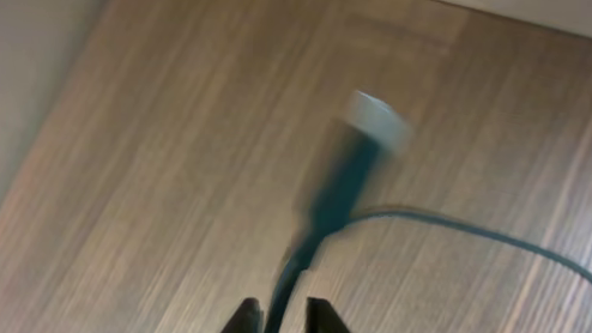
The camera is separated from the spot at <375, 55> by 363 mm.
The camera is separated from the spot at <527, 312> by 291 mm.
The camera is separated from the spot at <518, 135> by 319 mm.
The camera is separated from the spot at <356, 261> by 328 mm.
The camera is separated from the spot at <467, 280> by 305 mm.
The camera is separated from the spot at <333, 240> by 337 mm.
